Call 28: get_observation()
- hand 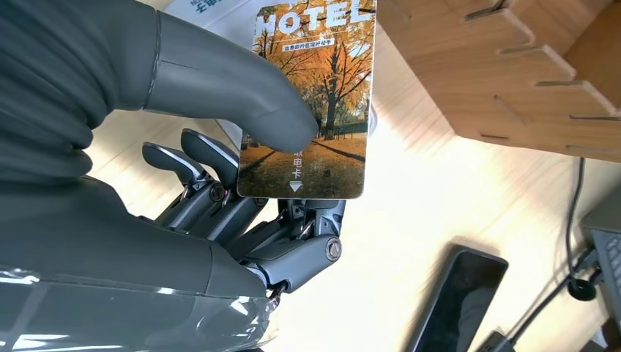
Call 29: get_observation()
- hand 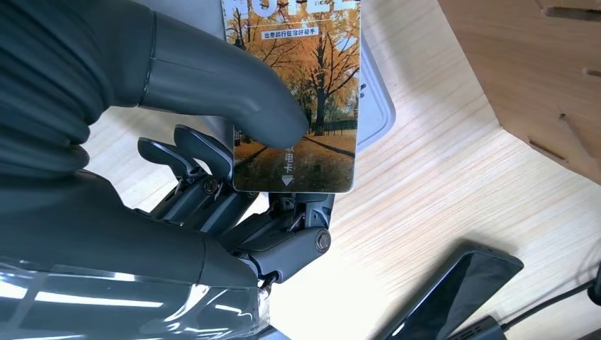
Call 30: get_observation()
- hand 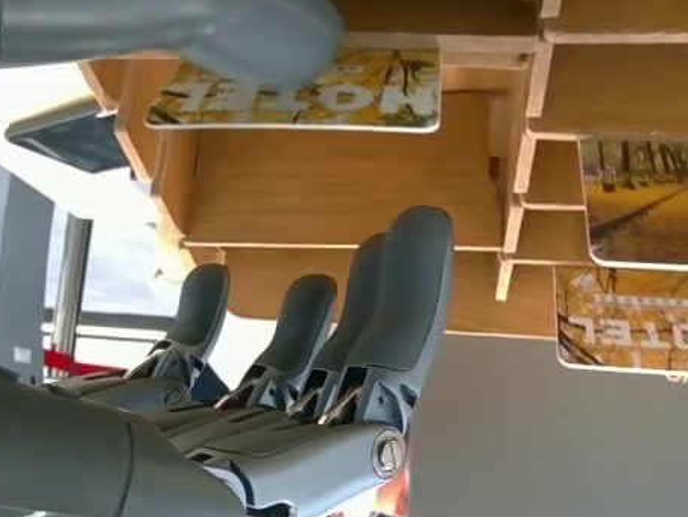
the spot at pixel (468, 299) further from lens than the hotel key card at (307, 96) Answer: Yes
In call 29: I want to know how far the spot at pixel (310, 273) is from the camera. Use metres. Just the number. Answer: 0.326
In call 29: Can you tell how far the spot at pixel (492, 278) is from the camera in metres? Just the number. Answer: 0.373
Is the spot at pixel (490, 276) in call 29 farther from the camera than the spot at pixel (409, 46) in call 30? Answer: Yes
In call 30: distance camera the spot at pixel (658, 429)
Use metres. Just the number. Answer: 0.438
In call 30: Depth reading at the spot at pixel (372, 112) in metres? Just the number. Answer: 0.133
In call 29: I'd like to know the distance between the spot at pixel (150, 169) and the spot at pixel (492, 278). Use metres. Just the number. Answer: 0.390
